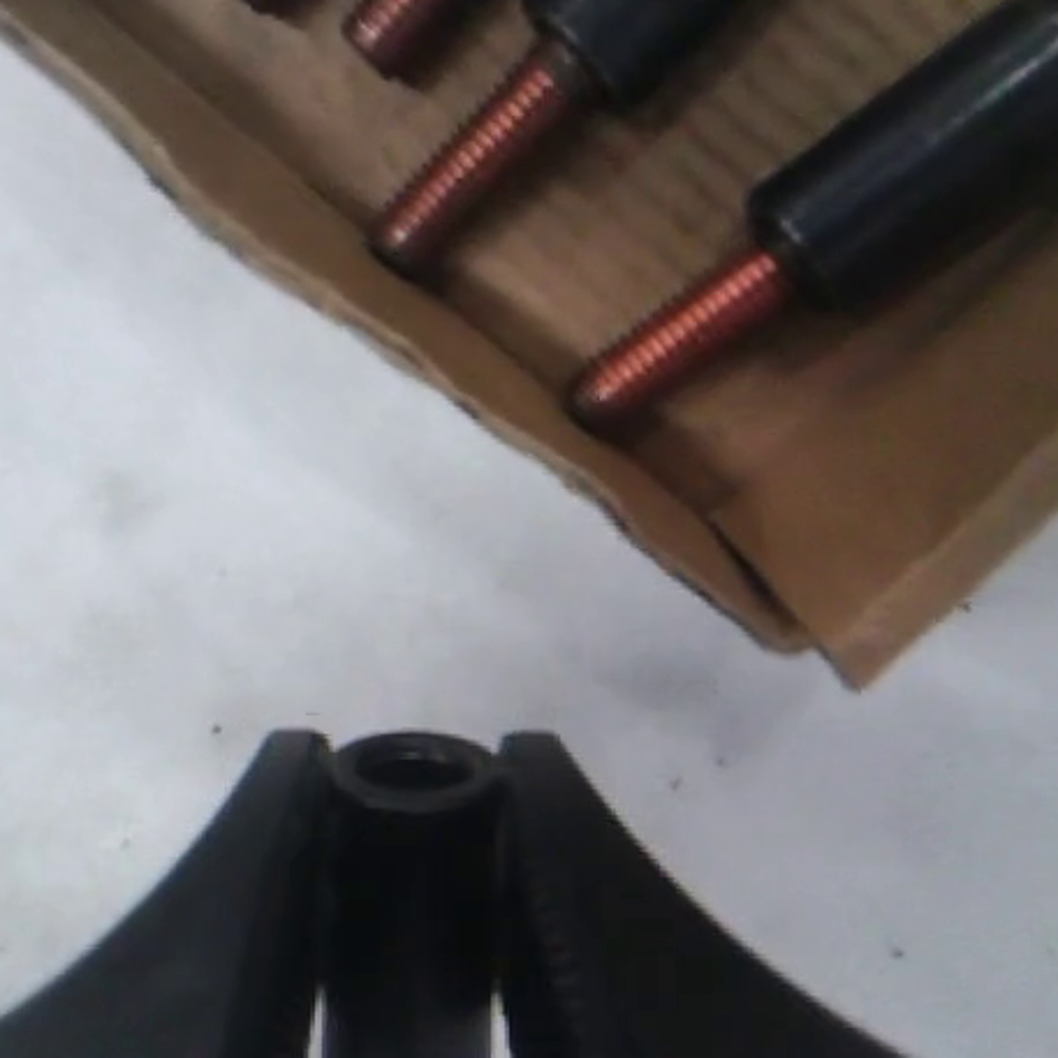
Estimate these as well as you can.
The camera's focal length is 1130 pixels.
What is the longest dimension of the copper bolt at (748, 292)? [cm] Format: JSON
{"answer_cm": 3.0}
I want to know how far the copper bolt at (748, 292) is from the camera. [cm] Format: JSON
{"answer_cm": 13.4}
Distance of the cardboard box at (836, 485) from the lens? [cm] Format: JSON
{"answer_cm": 13.0}
